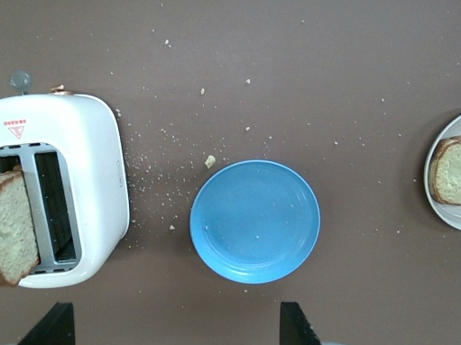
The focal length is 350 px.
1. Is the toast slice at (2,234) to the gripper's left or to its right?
Left.
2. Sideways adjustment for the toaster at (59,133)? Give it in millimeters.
Left: 139 mm.
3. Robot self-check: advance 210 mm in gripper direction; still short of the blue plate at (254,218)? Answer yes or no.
Yes.
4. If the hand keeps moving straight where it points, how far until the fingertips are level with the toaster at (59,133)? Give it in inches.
8.4 in.
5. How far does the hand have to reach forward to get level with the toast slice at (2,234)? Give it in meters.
0.172 m.
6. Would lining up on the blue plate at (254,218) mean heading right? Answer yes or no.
Yes.
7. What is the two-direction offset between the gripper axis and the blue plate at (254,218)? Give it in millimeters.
Right: 95 mm, down: 35 mm.
